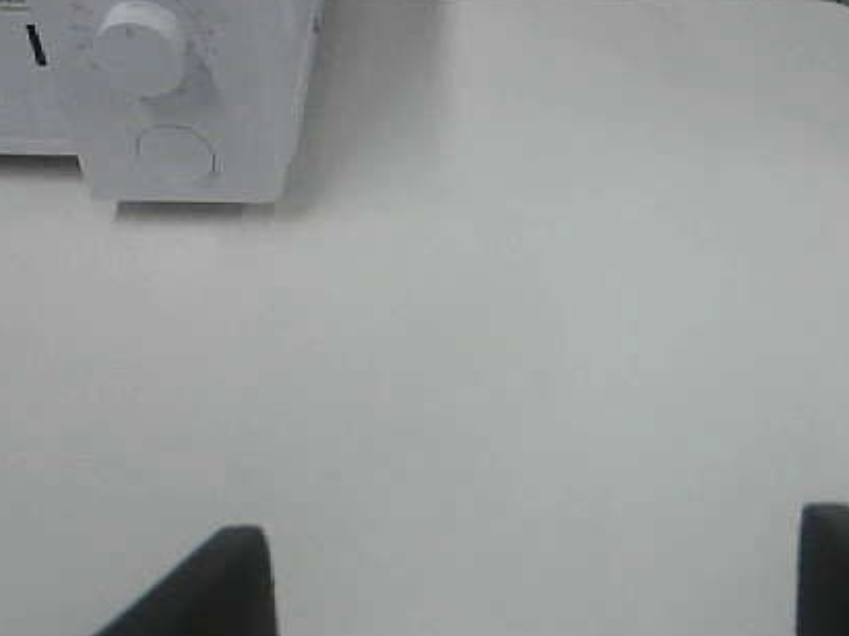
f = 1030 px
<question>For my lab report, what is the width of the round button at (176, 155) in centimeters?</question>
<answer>Around 3.4 cm</answer>
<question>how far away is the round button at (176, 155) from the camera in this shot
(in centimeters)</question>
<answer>Around 48.9 cm</answer>
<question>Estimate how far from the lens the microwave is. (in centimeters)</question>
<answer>Around 43.1 cm</answer>
